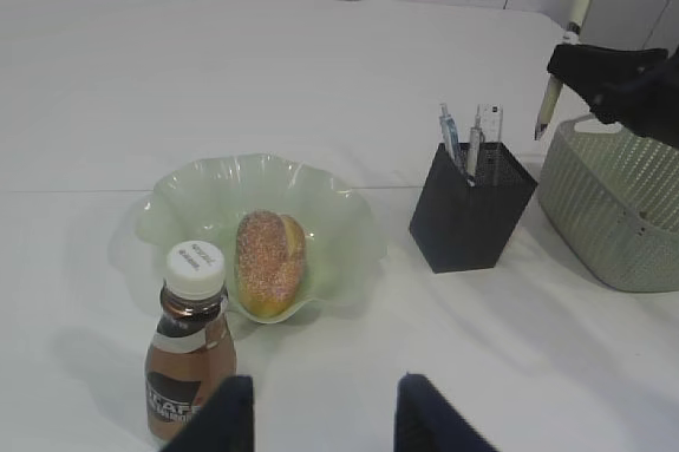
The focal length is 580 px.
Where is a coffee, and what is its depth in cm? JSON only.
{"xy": [187, 342], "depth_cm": 33.3}
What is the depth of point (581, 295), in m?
0.60
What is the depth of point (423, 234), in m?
0.60
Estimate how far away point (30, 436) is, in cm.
39.9
